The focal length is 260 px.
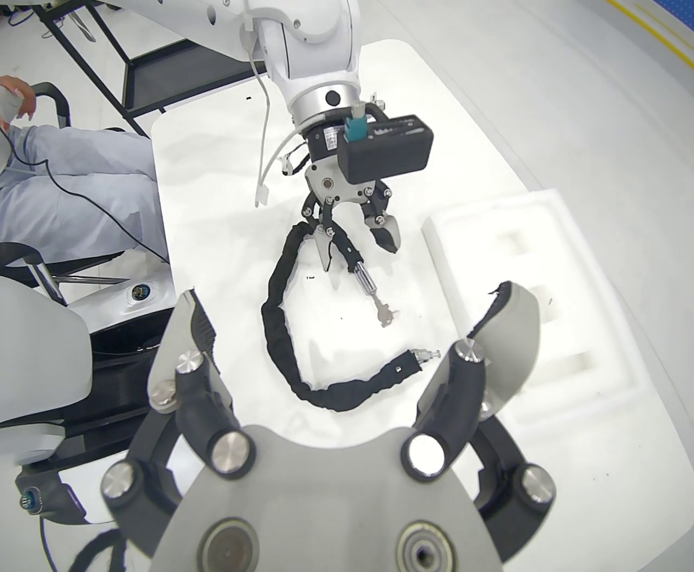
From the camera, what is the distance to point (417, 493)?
0.052m

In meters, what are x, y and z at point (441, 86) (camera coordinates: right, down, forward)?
(0.209, -0.384, 0.501)

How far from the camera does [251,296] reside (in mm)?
399

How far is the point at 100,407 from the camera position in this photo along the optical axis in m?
0.607

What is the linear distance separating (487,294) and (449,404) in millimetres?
323

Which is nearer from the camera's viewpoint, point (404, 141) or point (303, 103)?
point (404, 141)

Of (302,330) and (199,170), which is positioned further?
(199,170)

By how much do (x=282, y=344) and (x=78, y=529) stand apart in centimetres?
79.8

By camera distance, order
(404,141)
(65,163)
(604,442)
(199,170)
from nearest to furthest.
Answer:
(404,141) → (604,442) → (199,170) → (65,163)

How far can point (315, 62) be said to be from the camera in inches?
9.13

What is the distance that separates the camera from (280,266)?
1.289ft

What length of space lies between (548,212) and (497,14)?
2026 millimetres

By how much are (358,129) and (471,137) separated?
39.3 centimetres

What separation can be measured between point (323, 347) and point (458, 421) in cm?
31.5

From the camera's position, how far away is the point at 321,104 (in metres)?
0.247

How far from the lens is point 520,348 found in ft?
0.250

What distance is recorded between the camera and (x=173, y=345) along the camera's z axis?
0.092 meters

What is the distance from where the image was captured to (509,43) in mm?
1360

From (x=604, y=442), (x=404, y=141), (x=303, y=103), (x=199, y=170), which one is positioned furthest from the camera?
(x=199, y=170)

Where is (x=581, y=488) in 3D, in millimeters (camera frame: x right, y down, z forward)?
(311, 270, 288)

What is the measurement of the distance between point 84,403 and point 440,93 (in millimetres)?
1076

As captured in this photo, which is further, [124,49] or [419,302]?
[124,49]

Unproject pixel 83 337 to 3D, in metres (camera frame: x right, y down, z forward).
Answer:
(-0.395, 0.095, 0.385)
